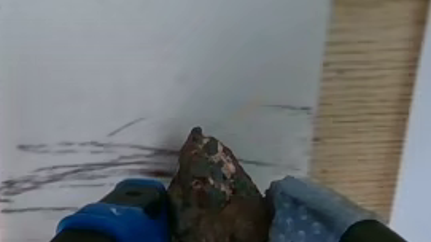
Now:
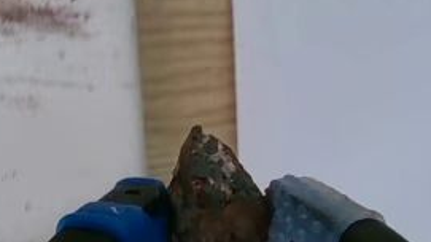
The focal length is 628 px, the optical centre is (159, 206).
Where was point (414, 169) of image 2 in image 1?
out of view
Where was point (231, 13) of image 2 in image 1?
out of view
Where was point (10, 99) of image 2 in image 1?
out of view
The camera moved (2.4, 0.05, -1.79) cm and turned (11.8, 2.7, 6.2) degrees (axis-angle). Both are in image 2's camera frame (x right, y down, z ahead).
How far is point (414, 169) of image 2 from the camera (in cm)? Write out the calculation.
Same point in image 1: out of view, so can't triangulate
Depth by eye ≈ 15.5 cm
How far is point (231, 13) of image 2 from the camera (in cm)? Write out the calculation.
Same point in image 1: out of view, so can't triangulate
Depth by eye ≈ 13.6 cm
